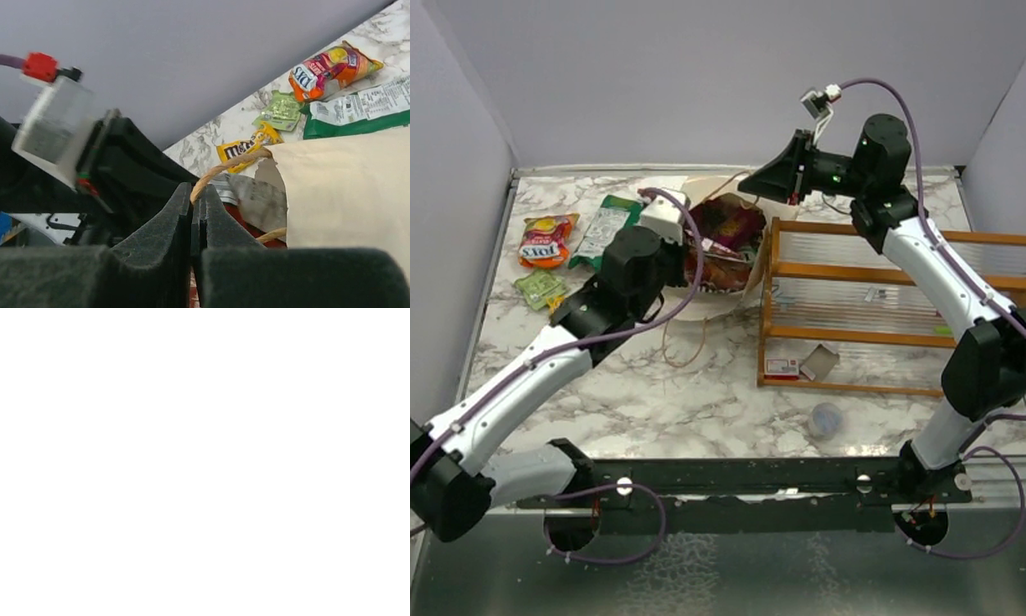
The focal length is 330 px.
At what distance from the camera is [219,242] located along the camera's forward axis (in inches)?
3.20

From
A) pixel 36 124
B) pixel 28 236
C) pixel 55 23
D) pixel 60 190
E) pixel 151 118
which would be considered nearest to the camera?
pixel 36 124

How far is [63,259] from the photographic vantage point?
1.33 inches

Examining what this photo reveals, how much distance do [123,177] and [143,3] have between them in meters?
0.481

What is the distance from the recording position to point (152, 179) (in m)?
0.259

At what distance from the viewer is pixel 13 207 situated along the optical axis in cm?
28.7

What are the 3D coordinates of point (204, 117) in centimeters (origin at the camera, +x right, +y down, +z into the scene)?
(-0.2, -9.2, 82.5)

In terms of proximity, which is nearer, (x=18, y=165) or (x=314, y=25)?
(x=18, y=165)

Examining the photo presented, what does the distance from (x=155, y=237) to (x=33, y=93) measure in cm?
71.6

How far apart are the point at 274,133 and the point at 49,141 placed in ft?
1.573

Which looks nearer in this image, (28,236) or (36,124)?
(36,124)

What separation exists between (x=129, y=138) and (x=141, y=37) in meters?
0.466

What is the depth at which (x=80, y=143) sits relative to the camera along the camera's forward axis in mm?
234

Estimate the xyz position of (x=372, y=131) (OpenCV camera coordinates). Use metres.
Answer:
(0.249, -0.034, 0.483)

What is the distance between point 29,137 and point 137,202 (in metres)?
0.097

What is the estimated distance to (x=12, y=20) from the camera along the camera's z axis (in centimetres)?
59.0

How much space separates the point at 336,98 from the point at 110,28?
0.450m

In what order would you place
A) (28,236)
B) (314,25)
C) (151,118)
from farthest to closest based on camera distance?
(28,236) > (151,118) > (314,25)

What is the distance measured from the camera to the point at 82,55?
0.661m

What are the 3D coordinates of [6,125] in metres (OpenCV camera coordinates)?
(-0.148, -0.021, 0.247)

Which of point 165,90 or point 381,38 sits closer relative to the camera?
point 381,38

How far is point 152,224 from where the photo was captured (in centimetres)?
9.5

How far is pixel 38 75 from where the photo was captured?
20.3 cm
